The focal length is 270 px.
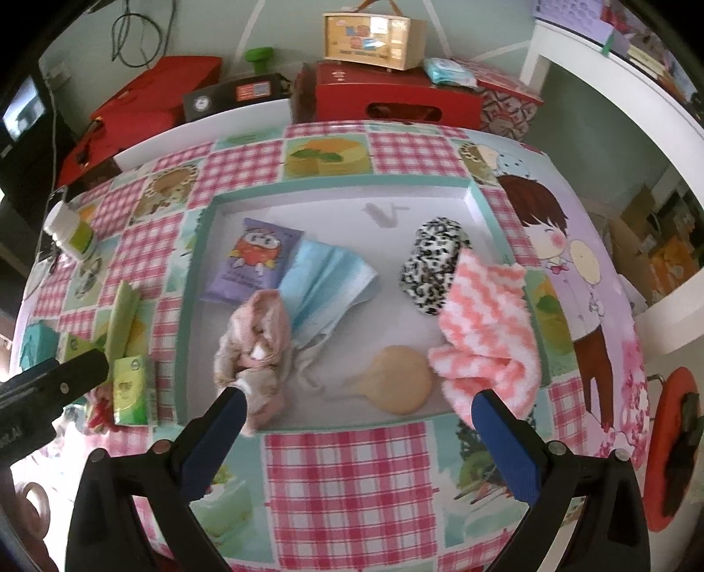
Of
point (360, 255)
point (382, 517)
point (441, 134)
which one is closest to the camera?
point (382, 517)

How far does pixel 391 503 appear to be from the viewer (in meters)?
0.161

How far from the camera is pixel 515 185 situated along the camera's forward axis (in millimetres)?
300

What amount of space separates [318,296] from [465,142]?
1.151 feet

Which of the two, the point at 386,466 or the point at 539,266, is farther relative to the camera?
the point at 539,266

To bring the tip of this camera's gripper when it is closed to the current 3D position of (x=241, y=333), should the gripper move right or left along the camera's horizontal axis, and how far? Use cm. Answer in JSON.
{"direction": "left", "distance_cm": 7.8}

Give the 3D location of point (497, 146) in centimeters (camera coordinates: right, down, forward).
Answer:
(23.2, -26.9, 34.2)

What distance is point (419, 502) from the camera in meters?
0.160

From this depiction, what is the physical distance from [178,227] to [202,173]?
0.103 metres

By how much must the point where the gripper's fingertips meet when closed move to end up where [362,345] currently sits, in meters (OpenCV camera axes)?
(0.003, -0.009, 0.080)

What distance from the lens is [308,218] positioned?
263mm

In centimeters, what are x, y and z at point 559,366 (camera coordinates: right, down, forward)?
(19.1, 5.4, 19.9)

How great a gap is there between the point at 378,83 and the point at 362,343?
46.6 cm

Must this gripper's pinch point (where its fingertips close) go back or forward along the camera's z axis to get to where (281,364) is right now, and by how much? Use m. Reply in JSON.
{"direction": "forward", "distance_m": 0.056}

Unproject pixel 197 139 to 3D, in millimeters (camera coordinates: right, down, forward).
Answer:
(-292, -313, 358)

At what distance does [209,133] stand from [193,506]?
539mm

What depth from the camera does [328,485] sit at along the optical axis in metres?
0.166

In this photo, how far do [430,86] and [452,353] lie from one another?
0.507 meters

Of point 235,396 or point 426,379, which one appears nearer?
point 235,396

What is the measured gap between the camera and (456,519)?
0.499 ft

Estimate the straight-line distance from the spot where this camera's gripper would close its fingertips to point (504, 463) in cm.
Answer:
7.8

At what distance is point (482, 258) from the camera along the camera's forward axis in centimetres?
24.8

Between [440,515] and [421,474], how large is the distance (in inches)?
1.61

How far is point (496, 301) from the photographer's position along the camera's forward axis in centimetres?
17.4

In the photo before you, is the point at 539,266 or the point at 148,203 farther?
the point at 148,203

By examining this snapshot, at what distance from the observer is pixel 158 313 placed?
22.0 cm

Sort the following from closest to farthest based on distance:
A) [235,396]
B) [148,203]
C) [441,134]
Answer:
1. [235,396]
2. [148,203]
3. [441,134]
